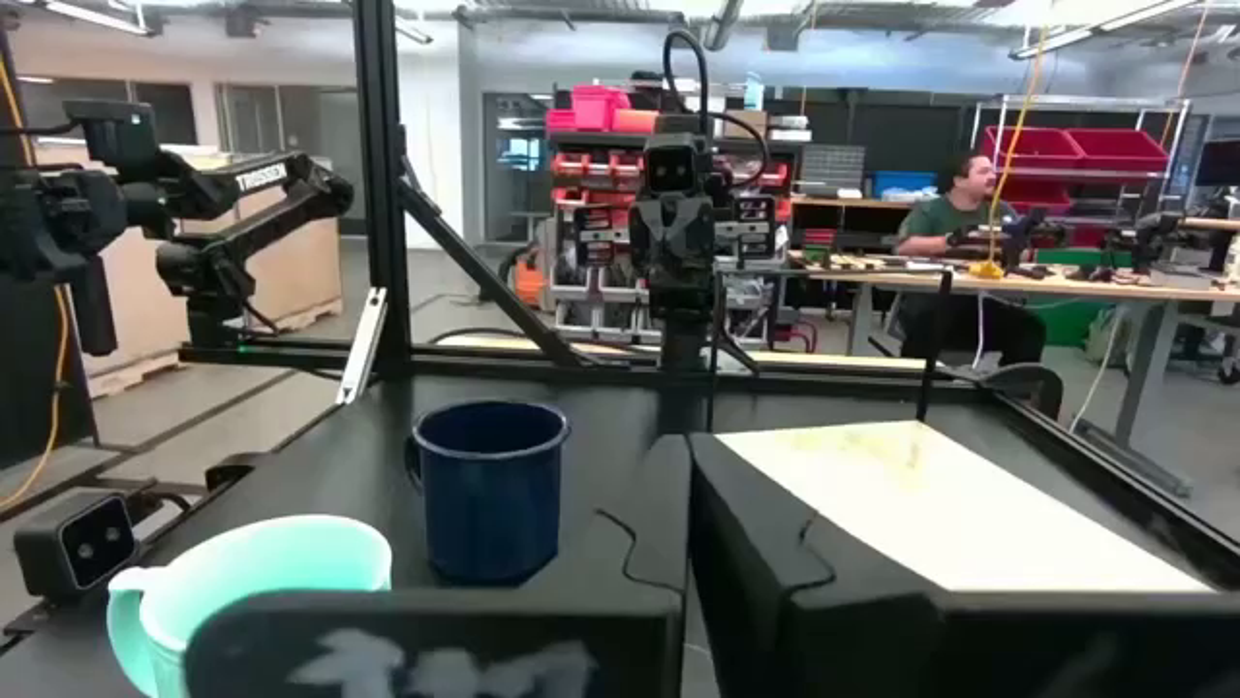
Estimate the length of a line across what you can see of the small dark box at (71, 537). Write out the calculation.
Real size ≈ 5.0 cm
Endpoints: (56, 506), (95, 584)
Size in the image = √((95 − 56)² + (584 − 506)²) = 87 px
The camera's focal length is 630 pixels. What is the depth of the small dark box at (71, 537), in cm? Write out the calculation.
Distance from the camera = focal length × real size ÷ size in the image = 630 × 5.0 ÷ 87 = 36.2 cm
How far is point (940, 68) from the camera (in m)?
4.18
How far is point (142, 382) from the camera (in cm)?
302.5
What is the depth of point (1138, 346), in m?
2.39
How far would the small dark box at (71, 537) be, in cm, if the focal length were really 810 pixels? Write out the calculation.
Distance from the camera = focal length × real size ÷ size in the image = 810 × 5.0 ÷ 87 = 46.6 cm
